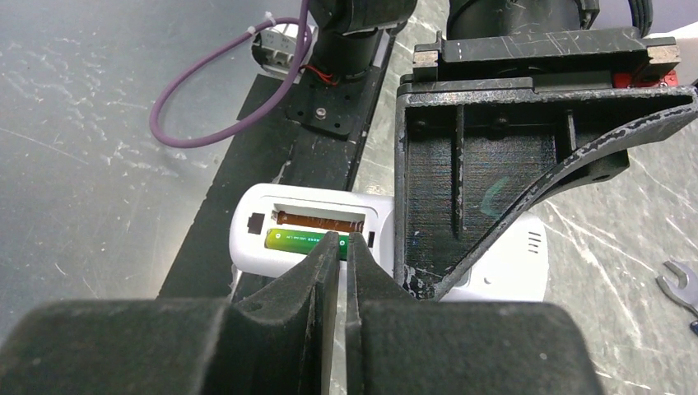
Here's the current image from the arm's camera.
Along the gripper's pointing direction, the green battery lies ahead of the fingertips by 0.6cm.
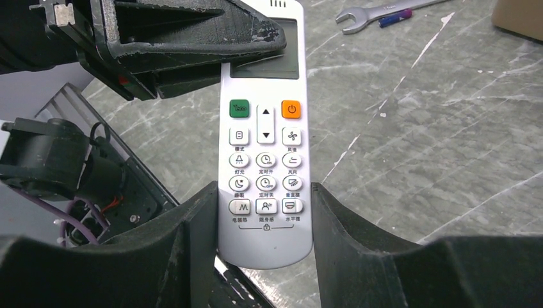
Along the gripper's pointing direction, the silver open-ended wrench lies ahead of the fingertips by 33.0cm.
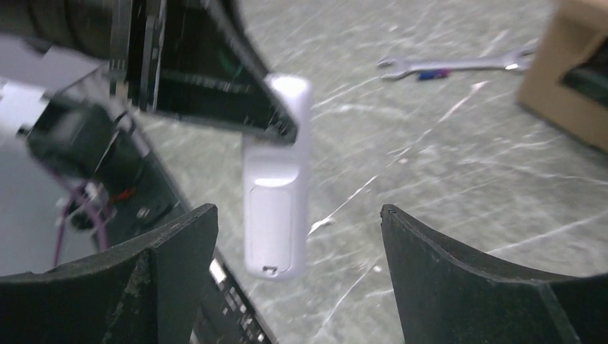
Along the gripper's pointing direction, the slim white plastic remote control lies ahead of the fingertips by 4.8cm.
